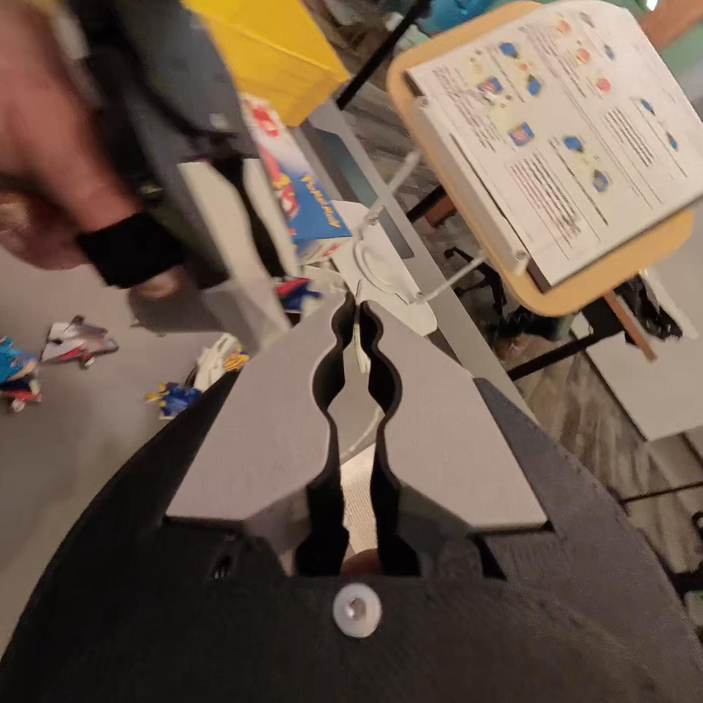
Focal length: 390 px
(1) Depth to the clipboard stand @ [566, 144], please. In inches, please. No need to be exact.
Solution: 17
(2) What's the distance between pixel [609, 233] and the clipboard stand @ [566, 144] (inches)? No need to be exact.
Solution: 4
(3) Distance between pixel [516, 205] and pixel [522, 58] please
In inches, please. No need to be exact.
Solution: 7
